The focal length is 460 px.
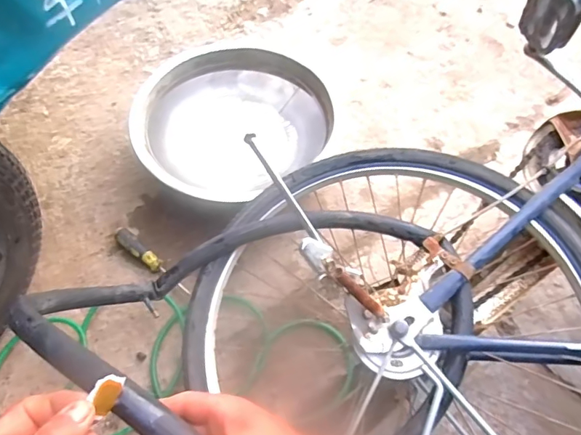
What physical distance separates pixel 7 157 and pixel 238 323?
40.7 centimetres

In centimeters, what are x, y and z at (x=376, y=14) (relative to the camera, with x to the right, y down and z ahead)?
(21.0, -50.3, 116.2)

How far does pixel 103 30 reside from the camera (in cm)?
108.7

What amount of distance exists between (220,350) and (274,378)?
0.305 ft

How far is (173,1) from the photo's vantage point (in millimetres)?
1168

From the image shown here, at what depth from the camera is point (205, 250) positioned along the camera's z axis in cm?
66.3

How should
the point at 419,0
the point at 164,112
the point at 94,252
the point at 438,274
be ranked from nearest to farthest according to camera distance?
the point at 438,274 → the point at 94,252 → the point at 164,112 → the point at 419,0

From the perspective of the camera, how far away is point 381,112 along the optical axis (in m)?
0.994

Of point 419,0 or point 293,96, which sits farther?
point 419,0

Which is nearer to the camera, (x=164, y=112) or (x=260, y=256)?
(x=260, y=256)

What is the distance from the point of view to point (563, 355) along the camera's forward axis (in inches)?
21.81

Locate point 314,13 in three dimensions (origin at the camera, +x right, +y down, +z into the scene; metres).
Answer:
(0.058, -0.511, 1.167)

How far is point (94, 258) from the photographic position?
773mm

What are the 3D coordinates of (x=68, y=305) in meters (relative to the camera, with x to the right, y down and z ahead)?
(-0.261, 0.104, 0.529)

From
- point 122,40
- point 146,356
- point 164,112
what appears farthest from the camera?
point 122,40

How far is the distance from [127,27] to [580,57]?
42.52 inches

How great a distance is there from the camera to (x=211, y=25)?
112.2cm

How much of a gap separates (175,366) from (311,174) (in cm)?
35.6

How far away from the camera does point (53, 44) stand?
498 millimetres

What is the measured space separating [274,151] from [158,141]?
0.221 meters

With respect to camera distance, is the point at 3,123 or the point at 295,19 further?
the point at 295,19

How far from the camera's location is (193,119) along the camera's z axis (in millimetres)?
895

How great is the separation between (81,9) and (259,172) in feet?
1.374
